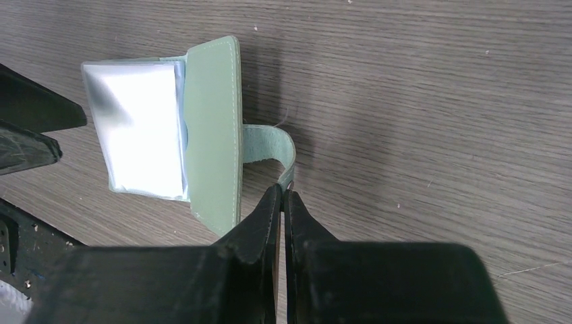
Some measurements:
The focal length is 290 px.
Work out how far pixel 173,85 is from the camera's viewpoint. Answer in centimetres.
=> That's 19.0 centimetres.
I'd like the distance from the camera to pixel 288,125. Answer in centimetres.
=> 17.6 centimetres.
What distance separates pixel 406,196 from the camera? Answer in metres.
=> Approximately 0.156 metres.
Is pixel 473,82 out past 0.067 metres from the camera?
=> Yes
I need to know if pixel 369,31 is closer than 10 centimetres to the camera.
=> No
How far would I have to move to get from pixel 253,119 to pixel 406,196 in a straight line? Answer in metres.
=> The distance is about 0.101 metres.
